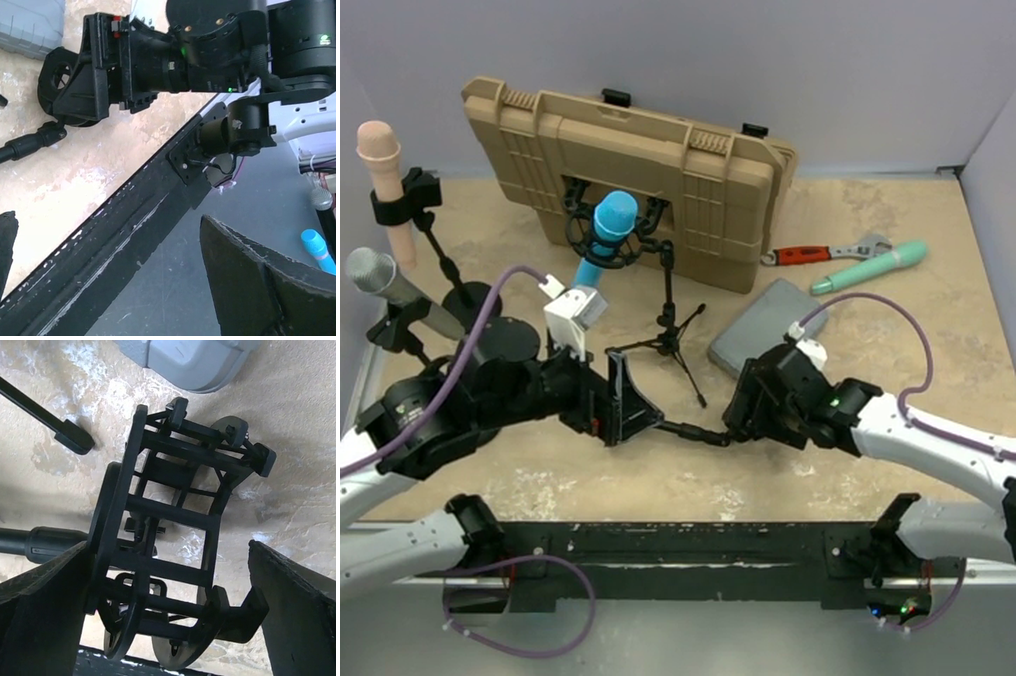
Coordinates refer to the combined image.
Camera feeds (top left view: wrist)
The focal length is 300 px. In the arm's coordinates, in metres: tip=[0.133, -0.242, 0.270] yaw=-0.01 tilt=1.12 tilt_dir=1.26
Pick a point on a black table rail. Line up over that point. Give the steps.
Black table rail: pixel (103, 238)
Spot straight below the gripper: (3, 223)
Offset right in the image ≈ 0.139 m
Offset up in the image ≈ -0.019 m
Image right, in the arm's axes = (cos(yaw), sin(yaw)) = (cos(-0.01), sin(-0.01)) = (1.000, -0.010)
Image up, in the arm's axes = (-sin(yaw), cos(yaw)) = (0.010, 1.000)
Move = offset right × image right + offset up × image up = 0.139 × (1.000, -0.010) + (-0.019) × (0.010, 1.000) = (0.139, -0.020) m
Goal = tip + move = (0.133, -0.242) + (0.139, -0.020) = (0.272, -0.262) m
Distance to move = √(0.139² + (-0.020)²) = 0.140 m
Lined up before moving (within 0.02 m)? 0.140 ≥ 0.02, so no
